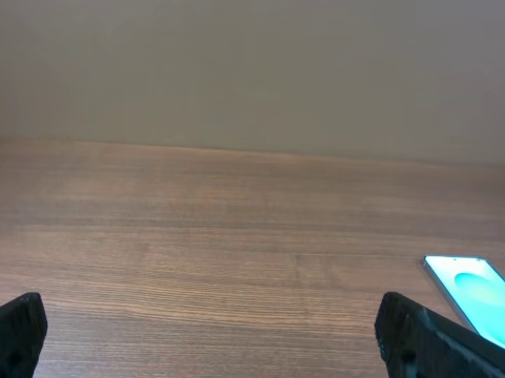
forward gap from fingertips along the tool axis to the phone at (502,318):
15.4 cm.
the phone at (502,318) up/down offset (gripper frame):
16.8 cm down.
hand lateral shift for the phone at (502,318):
26.2 cm right.
